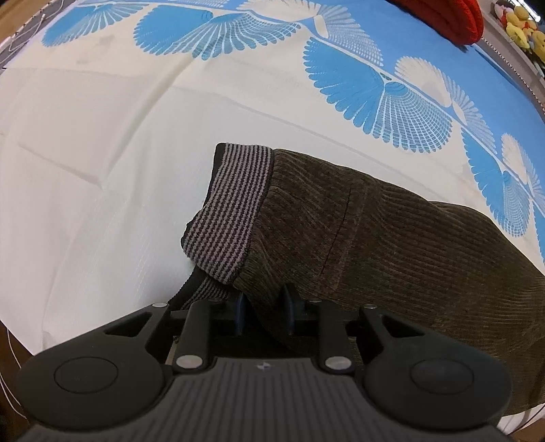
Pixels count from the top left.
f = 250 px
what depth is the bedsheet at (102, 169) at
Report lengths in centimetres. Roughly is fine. 22 centimetres
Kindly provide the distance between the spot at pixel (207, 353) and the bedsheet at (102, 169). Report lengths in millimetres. 235 millimetres
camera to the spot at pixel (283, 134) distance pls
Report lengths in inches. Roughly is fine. 10 inches
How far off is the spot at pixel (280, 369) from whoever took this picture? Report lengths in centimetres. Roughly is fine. 6 centimetres
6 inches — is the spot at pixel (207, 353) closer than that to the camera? yes
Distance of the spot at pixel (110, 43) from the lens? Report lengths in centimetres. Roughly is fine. 26 centimetres
